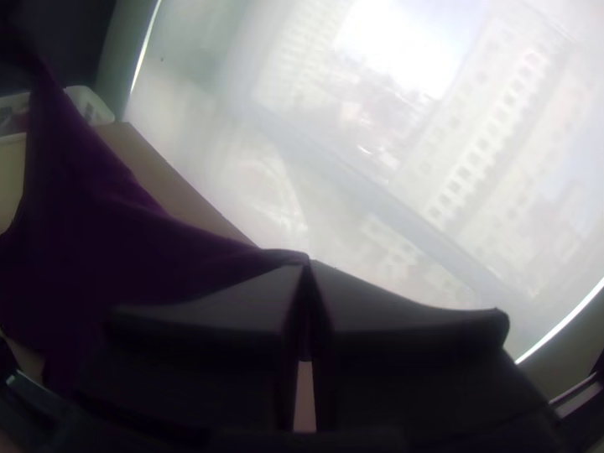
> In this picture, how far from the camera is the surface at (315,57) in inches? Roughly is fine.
Approximately 27 in
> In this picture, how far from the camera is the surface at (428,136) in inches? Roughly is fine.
Approximately 24 in
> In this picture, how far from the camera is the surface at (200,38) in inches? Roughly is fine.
Approximately 32 in
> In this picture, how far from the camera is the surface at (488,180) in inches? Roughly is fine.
Approximately 23 in
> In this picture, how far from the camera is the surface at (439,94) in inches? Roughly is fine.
Approximately 22 in
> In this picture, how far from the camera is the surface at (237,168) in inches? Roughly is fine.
Approximately 36 in
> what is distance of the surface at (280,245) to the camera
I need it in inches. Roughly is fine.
Approximately 37 in
